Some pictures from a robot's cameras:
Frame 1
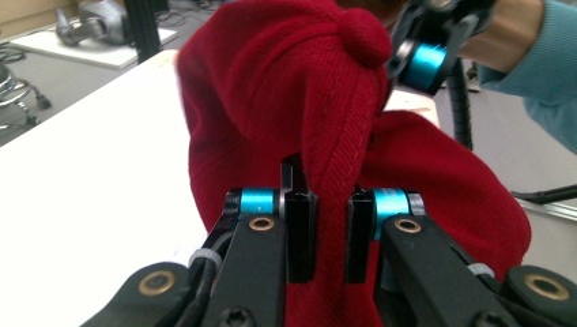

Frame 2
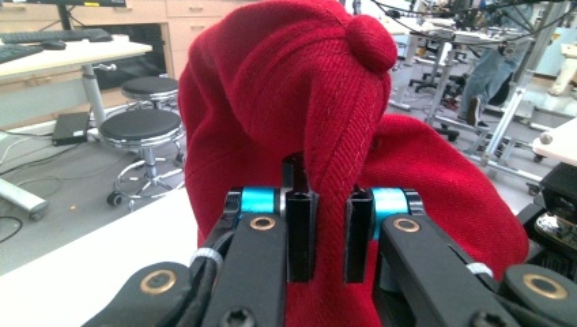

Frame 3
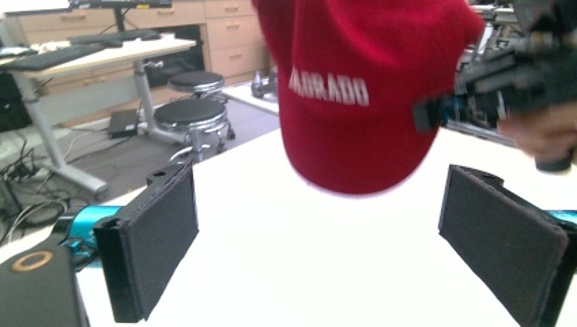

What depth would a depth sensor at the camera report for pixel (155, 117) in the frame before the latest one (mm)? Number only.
1274
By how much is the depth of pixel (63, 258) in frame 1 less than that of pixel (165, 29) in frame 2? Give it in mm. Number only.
2222
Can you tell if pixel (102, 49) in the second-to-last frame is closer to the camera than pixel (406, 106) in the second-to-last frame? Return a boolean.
True
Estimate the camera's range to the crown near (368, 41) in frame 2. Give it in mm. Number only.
85
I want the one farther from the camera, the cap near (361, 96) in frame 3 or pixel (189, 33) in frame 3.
pixel (189, 33) in frame 3
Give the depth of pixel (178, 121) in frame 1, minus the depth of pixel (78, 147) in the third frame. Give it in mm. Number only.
-1473
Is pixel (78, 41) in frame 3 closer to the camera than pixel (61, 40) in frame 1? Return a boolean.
True
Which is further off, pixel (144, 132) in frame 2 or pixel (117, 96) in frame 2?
pixel (117, 96) in frame 2
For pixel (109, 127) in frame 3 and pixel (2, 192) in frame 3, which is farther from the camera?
pixel (109, 127) in frame 3
